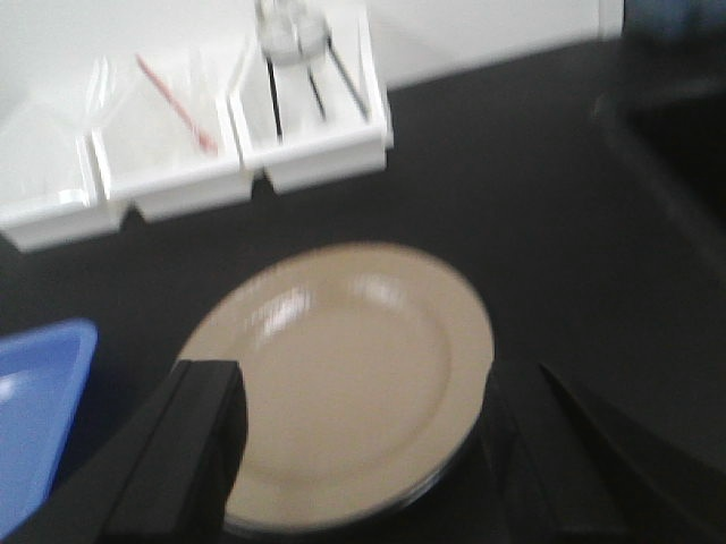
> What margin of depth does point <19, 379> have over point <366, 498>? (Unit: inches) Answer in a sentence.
Point <19, 379> sits 7.7 in further back.
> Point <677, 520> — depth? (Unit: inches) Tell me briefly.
2.5 in, roughly.
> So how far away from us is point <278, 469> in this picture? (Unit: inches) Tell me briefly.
Maybe 13.7 in.
